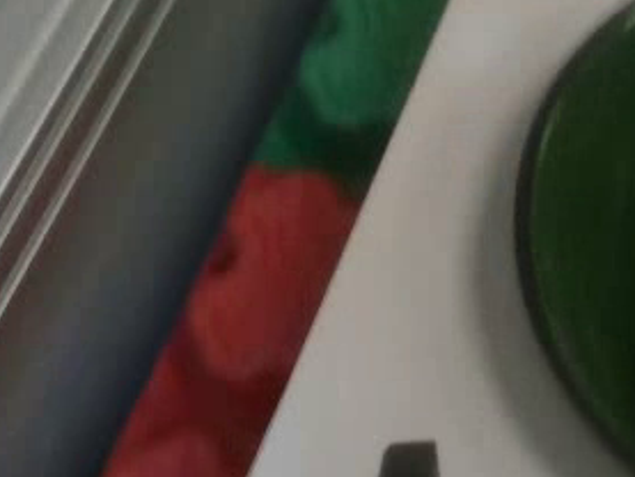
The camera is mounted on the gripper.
The depth of the green plate at 620,237 is 18 inches.
Of the spot at pixel 427,81 and the spot at pixel 99,104, the one farther from the camera is the spot at pixel 99,104.
A straight line from the green plate at 620,237 to the spot at pixel 576,97 would be 2 inches long.
The camera depth at the spot at pixel 209,163 is 32 inches.
The estimated depth of the spot at pixel 576,97 from the camera is 19 inches.
From the lens, the spot at pixel 193,104 is about 31 inches away.
Of the spot at pixel 19,21 and the spot at pixel 191,345, the one nearer the lens is the spot at pixel 19,21.
